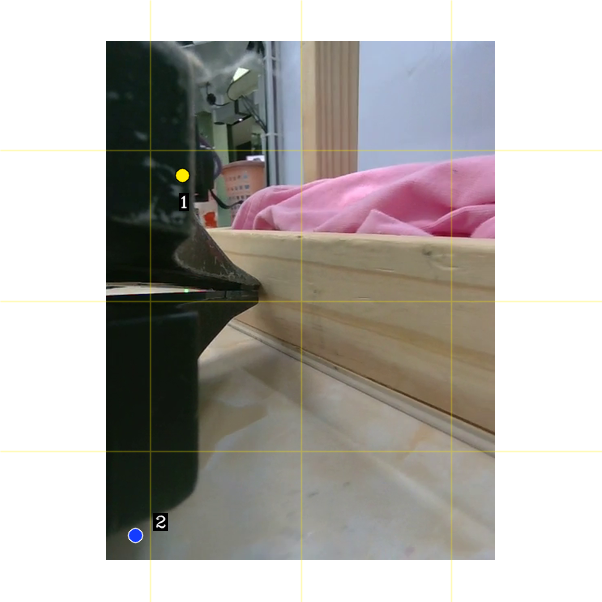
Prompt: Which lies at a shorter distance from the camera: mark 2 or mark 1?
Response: Mark 1 is closer to the camera.

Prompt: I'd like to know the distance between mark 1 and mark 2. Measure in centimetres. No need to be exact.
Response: They're about 7 cm apart.

